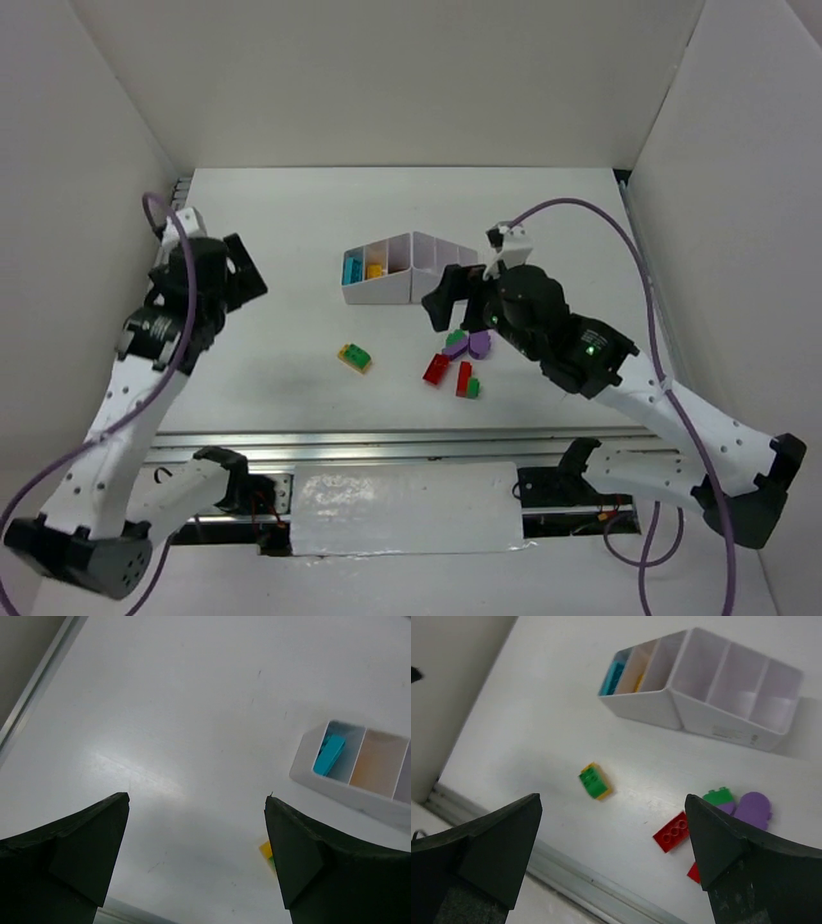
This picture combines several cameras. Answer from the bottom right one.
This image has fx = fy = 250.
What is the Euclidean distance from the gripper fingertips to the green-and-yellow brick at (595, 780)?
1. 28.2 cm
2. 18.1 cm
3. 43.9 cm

1

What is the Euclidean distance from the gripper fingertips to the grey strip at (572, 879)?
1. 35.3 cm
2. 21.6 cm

1

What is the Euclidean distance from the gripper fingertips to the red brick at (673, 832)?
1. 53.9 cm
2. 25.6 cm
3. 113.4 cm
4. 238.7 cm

2

